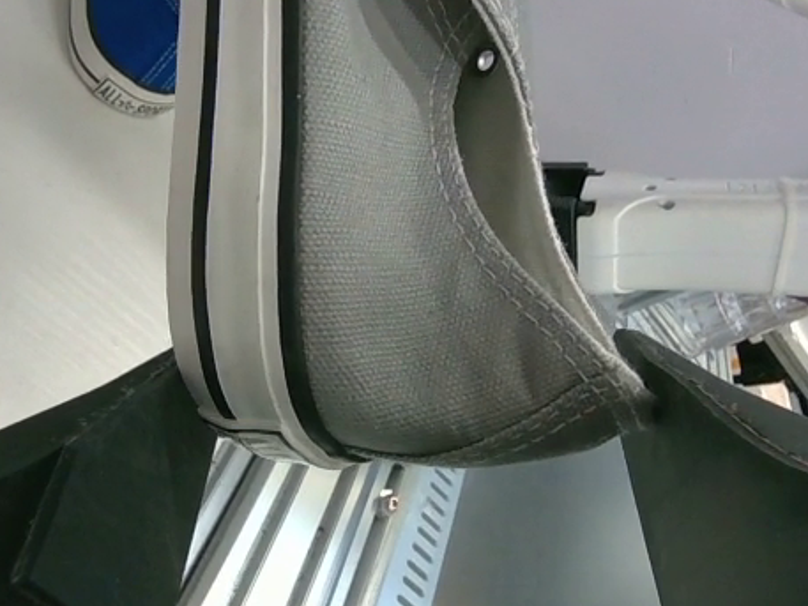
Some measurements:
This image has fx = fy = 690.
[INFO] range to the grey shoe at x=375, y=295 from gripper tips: 4 cm
